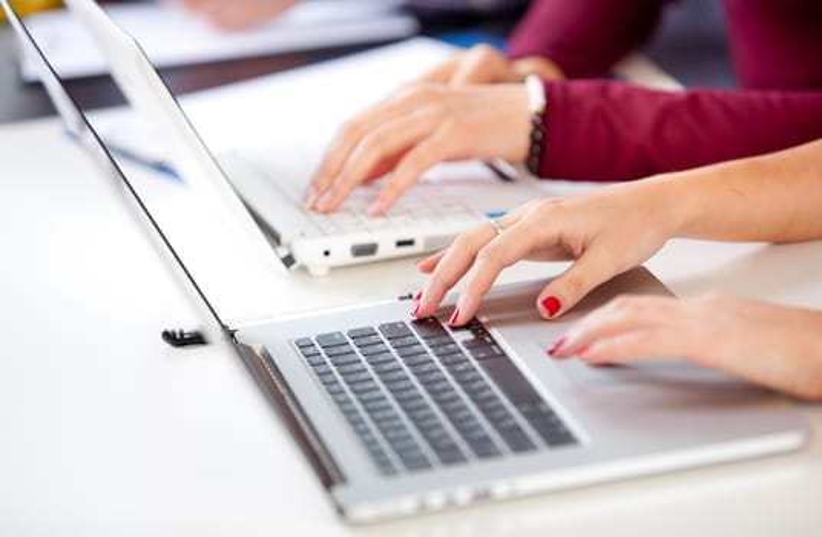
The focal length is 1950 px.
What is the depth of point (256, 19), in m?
2.209
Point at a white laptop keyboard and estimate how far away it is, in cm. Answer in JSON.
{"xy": [361, 198], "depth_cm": 168.0}
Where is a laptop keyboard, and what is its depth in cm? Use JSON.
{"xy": [433, 395], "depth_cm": 133.8}
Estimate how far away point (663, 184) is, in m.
1.533
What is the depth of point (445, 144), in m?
1.690
